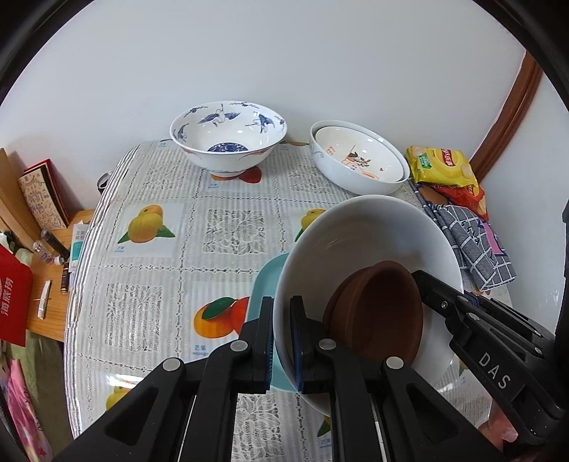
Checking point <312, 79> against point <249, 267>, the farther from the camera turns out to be point <312, 79>.
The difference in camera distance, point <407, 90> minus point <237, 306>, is 0.095 m.
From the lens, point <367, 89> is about 0.336 m away.
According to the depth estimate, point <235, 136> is 0.357 m from the camera.
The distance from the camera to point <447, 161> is 0.370 m.
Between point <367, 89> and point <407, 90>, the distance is 0.105 m.
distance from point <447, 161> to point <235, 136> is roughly 0.468 m
